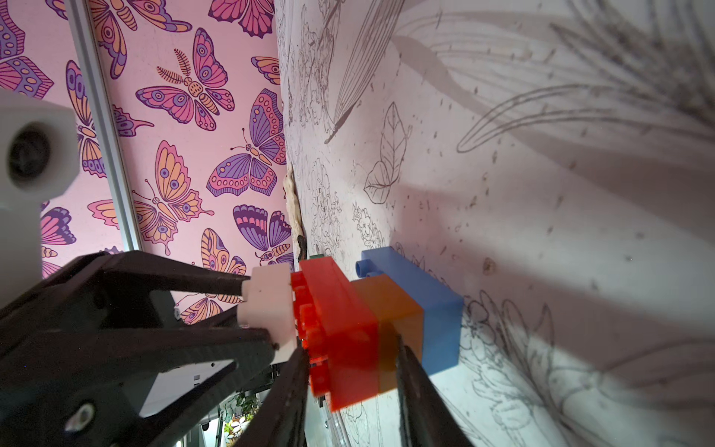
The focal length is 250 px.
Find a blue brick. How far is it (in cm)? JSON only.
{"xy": [440, 303], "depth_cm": 10.1}
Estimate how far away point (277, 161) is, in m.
0.710
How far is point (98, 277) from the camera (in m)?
0.121
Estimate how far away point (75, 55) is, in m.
0.525
